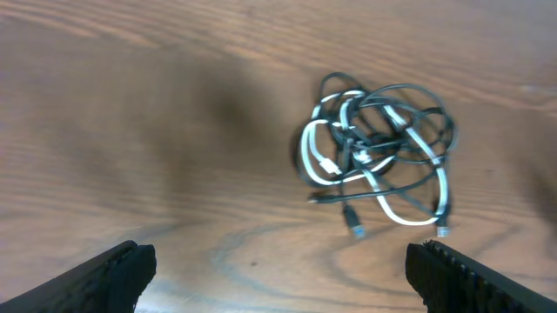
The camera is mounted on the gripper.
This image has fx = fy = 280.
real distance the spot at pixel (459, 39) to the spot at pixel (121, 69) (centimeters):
48.2
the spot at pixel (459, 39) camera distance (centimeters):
44.2
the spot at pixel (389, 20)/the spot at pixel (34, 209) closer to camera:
spot at pixel (34, 209)
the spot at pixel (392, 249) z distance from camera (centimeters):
31.4
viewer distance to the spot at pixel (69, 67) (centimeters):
27.3
